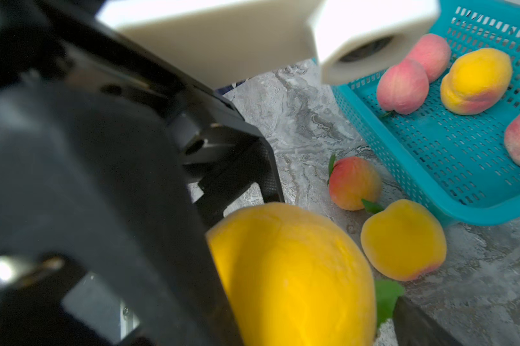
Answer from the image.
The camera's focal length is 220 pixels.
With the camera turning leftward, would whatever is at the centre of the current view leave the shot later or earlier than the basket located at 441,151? later
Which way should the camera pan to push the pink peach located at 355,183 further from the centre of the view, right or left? left
